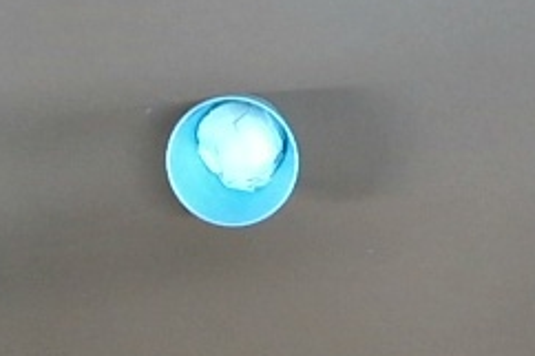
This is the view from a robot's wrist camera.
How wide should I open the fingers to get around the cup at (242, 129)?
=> 8.4 centimetres.
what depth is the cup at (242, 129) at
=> 56.1 centimetres.
